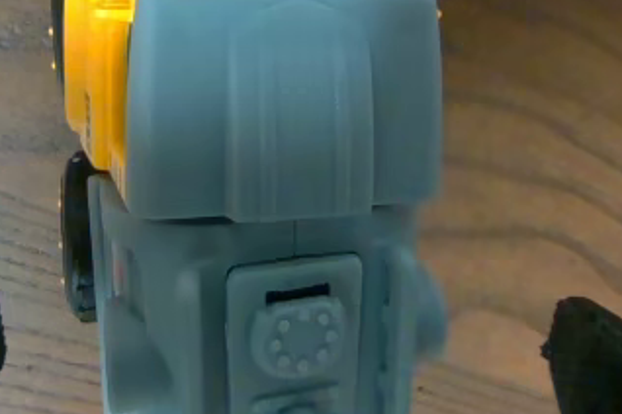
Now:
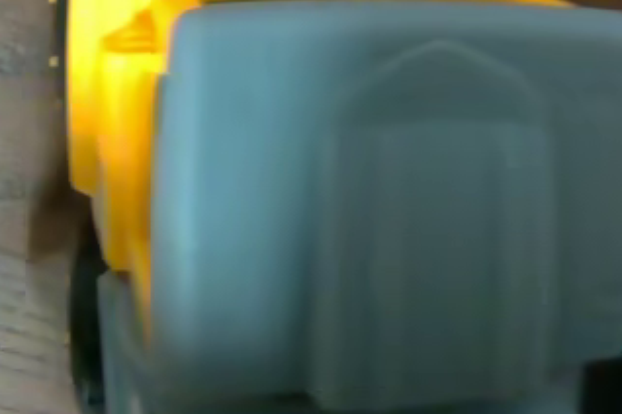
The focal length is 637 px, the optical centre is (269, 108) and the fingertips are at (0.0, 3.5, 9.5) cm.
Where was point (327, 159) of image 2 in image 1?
[231, 67]
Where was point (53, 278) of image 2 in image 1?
[43, 214]
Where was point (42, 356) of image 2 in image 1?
[35, 283]
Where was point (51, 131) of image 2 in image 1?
[42, 94]
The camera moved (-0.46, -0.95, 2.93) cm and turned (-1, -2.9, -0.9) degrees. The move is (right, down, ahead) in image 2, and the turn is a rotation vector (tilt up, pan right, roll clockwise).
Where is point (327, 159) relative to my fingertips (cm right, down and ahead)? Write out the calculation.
Match in image 1: (231, 67)
Lens distortion: small
With the camera's turn undone = (231, 67) rotated by (1, 2.9, 0.9) degrees = (264, 56)
Disparity in y = 56 - 159 = -103 px
Pixels from centre = 56 - 108 = -52 px
Depth = (focal length · move down - pixels from centre · move ahead) / disparity = (637 · (-0.95) - (-52) · 2.93) / (-103) = (-605.15 - (-152.36)) / (-103) = -452.79 / (-103) = 4.4 cm
Right of the camera = (x - centre x) · depth / focal length = (327 - 269) · 4.4 / 637 = 0.4 cm
Down from the camera = (y - centre y) · depth / focal length = (159 - 108) · 4.4 / 637 = 0.4 cm
Offset = (right, down, depth) - fingertips = (0.4, 0.4, 4.4) - (0.0, 3.5, 9.5) = (0.4, -3.1, -5.1) cm
Is that point where the fingertips would close? no
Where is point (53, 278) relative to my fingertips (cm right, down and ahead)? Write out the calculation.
Match in image 1: (43, 214)
Lens distortion: small
With the camera's turn undone = (43, 214) rotated by (1, 2.9, 0.9) degrees = (78, 198)
Disparity in y = 198 - 278 = -80 px
Pixels from centre = 198 - 108 = 90 px
Depth = (focal length · move down - pixels from centre · move ahead) / disparity = (637 · (-0.95) - 90 · 2.93) / (-80) = (-605.15 - 263.7) / (-80) = -868.85 / (-80) = 10.9 cm
Right of the camera = (x - centre x) · depth / focal length = (53 - 269) · 10.9 / 637 = -3.7 cm
Down from the camera = (y - centre y) · depth / focal length = (278 - 108) · 10.9 / 637 = 2.9 cm
Offset = (right, down, depth) - fingertips = (-3.7, 2.9, 10.9) - (0.0, 3.5, 9.5) = (-3.7, -0.6, 1.4) cm
Is that point where the fingertips would close? maybe
